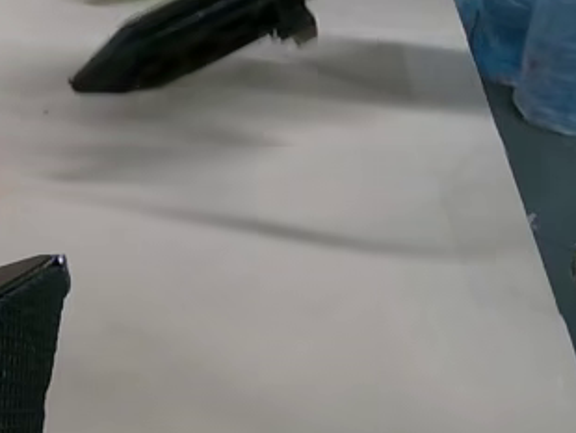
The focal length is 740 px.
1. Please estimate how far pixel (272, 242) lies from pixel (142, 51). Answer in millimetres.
Approx. 79 millimetres
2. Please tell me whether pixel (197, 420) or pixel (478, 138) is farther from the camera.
Pixel (478, 138)
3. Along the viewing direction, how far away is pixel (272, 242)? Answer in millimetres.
Approx. 234 millimetres
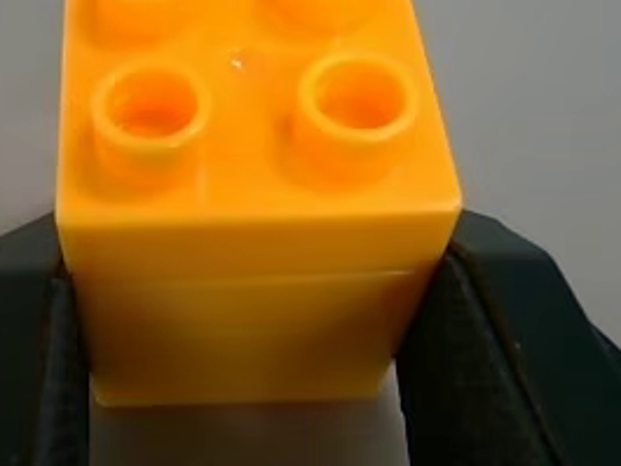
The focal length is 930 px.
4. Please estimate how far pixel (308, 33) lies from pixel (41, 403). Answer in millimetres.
Approx. 41 millimetres
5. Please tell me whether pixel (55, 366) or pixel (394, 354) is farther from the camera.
Pixel (394, 354)
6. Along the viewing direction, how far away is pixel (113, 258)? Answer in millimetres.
Approx. 76 millimetres
